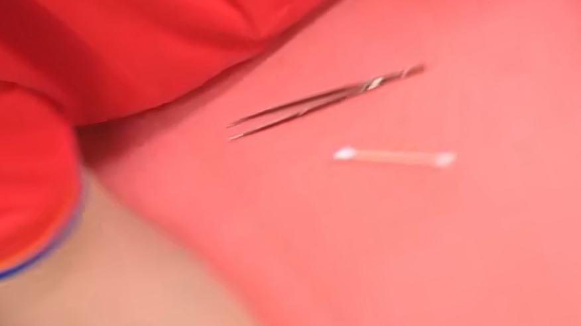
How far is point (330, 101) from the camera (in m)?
0.334
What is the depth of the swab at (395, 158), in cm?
32.9
